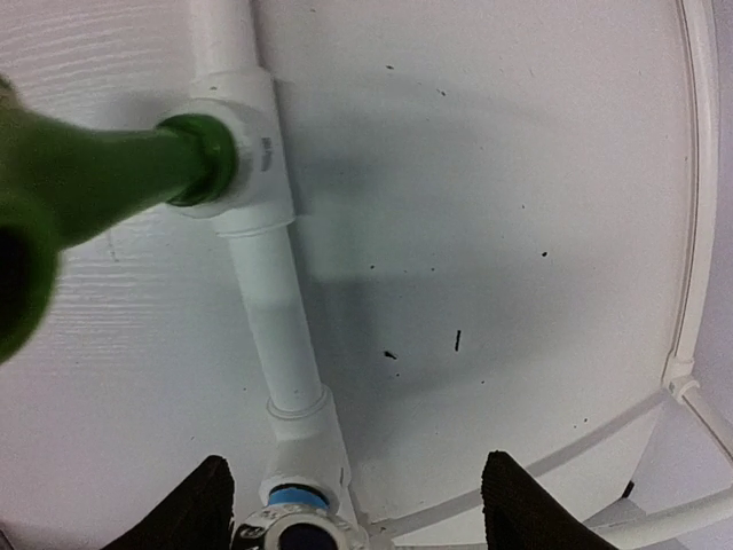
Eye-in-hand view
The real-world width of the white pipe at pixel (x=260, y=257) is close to 25 mm.
